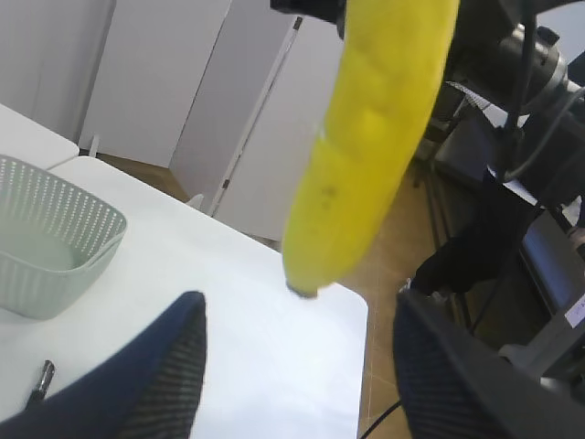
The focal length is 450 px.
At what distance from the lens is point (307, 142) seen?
1.817m

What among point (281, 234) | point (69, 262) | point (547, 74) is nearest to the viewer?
point (547, 74)

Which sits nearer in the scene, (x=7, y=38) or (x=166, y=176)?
(x=7, y=38)

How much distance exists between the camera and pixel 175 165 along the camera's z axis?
6.912ft

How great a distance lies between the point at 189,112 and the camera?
6.612 feet

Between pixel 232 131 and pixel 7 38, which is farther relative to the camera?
pixel 232 131

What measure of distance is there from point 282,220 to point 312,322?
1307 millimetres

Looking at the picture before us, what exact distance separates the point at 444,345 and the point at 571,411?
0.025 metres

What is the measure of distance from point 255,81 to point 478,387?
5.604ft

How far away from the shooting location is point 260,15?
1679 mm

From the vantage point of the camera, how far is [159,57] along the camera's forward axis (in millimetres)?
1833

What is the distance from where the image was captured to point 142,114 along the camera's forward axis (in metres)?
1.952

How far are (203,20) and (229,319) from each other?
4.877ft

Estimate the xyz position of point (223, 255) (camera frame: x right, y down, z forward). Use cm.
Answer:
(-11.9, 8.7, 76.4)

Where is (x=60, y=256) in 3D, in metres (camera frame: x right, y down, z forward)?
(-0.311, 0.070, 0.606)

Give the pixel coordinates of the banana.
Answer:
(374, 137)

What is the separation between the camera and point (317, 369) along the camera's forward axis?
2.119 feet

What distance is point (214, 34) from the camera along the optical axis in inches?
72.63
